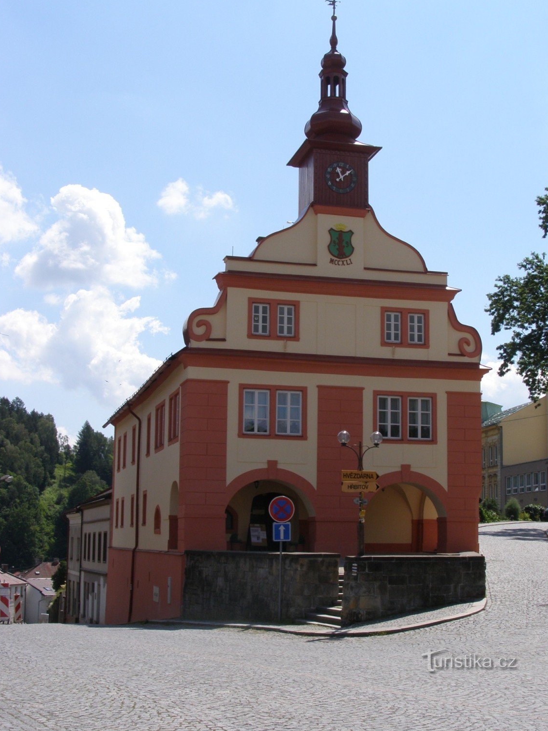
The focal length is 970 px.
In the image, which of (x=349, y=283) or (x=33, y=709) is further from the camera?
(x=349, y=283)

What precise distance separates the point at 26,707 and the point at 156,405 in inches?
976

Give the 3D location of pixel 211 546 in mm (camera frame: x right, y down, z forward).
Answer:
(-1752, 5061, 27133)

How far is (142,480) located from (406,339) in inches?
499

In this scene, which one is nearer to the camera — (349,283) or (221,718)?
(221,718)

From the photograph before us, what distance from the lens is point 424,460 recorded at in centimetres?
2921

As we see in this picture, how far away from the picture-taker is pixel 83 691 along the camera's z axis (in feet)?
35.8

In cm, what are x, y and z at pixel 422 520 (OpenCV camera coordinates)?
(478, 495, 3111)

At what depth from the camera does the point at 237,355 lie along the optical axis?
27.9m

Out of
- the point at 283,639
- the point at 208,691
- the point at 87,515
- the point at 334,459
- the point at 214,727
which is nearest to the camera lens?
the point at 214,727

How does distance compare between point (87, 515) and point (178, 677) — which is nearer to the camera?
point (178, 677)

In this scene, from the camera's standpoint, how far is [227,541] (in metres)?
29.7

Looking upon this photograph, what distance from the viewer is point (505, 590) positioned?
21824mm

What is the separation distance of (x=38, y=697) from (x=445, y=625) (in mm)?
9921

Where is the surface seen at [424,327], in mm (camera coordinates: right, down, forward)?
(4674, -1174, 30134)

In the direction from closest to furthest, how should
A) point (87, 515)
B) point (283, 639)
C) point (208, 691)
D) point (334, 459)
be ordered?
point (208, 691) < point (283, 639) < point (334, 459) < point (87, 515)

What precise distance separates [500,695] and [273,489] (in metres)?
19.6

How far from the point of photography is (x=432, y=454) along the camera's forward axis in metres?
29.3

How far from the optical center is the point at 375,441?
21231 mm

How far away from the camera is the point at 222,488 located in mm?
27471

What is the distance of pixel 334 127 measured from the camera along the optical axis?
31.5 metres

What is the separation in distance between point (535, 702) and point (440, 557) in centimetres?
1054

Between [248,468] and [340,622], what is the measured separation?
8459 millimetres
